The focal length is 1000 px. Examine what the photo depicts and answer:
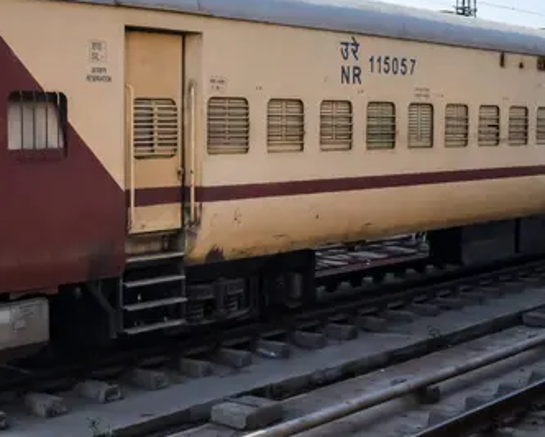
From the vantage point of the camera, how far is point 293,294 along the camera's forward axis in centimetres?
1169

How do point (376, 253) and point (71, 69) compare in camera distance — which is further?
point (376, 253)

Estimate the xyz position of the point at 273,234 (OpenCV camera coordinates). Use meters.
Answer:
(0.01, 0.16, 10.35)

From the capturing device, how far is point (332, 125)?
429 inches

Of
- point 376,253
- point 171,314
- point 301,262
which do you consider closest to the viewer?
point 171,314

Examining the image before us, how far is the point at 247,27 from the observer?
973 cm

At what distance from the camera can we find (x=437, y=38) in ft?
40.4

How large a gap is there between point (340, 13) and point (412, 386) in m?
4.68

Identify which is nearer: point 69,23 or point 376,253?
point 69,23

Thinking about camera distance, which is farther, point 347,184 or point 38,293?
point 347,184

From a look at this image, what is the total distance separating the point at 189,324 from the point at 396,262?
571 cm

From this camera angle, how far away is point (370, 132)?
448 inches

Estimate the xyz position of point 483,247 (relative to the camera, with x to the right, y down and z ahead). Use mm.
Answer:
(3208, 437, 15193)

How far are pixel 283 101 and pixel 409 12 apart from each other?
9.11ft

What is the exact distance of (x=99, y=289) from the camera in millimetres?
8861

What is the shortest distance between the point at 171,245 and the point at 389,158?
3407 millimetres

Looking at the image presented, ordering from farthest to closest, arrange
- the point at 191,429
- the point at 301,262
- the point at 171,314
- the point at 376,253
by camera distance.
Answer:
the point at 376,253 > the point at 301,262 > the point at 171,314 > the point at 191,429

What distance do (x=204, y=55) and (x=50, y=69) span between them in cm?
174

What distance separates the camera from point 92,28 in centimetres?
836

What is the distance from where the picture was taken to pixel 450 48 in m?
12.6

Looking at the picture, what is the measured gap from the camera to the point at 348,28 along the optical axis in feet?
35.9

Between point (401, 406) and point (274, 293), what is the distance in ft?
11.0

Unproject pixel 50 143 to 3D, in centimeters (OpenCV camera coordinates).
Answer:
(-181, -61, 813)
